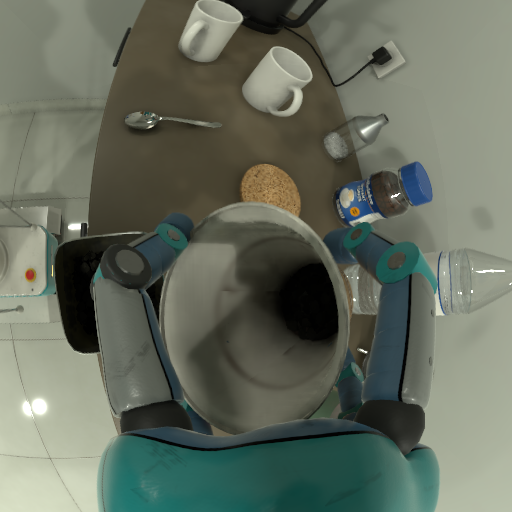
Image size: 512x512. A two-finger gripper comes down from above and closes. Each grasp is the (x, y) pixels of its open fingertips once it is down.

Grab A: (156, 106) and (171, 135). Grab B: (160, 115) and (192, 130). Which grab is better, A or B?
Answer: A

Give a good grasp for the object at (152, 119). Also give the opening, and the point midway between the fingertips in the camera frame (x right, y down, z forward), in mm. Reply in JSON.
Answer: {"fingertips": [[167, 114], [167, 131]], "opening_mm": 28, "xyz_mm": [-117, -176, 276]}

